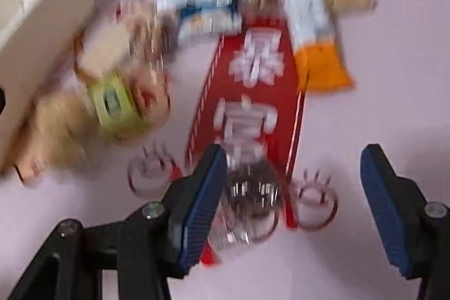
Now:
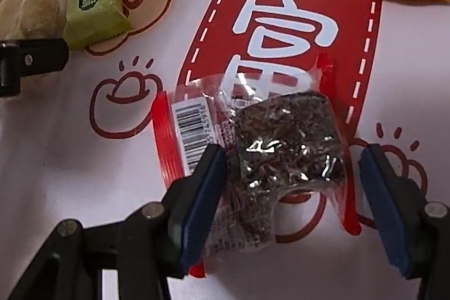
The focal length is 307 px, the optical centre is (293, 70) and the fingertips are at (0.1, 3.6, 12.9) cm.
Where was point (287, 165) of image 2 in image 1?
[251, 197]
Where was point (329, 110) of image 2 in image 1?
[273, 171]
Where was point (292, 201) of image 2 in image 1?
[258, 218]
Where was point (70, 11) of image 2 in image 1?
[101, 116]
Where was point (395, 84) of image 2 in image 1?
[314, 146]
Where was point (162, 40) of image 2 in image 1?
[170, 133]
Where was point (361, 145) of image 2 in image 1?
[294, 185]
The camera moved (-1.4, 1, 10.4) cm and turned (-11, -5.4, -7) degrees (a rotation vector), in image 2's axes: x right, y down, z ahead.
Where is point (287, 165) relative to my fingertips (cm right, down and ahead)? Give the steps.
In image 1: (251, 197)
Lens distortion: too large to triangulate
Depth by eye ≈ 10.3 cm
Right of the camera = (x - centre x) · depth / focal length = (287 - 293) · 10.3 / 307 = -0.2 cm
Down from the camera = (y - centre y) · depth / focal length = (165 - 70) · 10.3 / 307 = 3.2 cm
Offset = (right, down, depth) - fingertips = (-0.2, 3.2, 10.3) - (0.1, 3.6, 12.9) = (-0.3, -0.4, -2.6) cm
Would the fingertips close on that exact spot? maybe
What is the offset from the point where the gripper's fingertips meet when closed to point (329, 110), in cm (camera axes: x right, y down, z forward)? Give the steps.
In image 1: (273, 171)
Lens distortion: too large to triangulate
Depth by eye ≈ 11.6 cm
Right of the camera = (x - centre x) · depth / focal length = (329 - 293) · 11.6 / 307 = 1.4 cm
Down from the camera = (y - centre y) · depth / focal length = (110 - 70) · 11.6 / 307 = 1.5 cm
Offset = (right, down, depth) - fingertips = (1.4, 1.5, 11.6) - (0.1, 3.6, 12.9) = (1.3, -2.1, -1.3) cm
Would the fingertips close on that exact spot? no
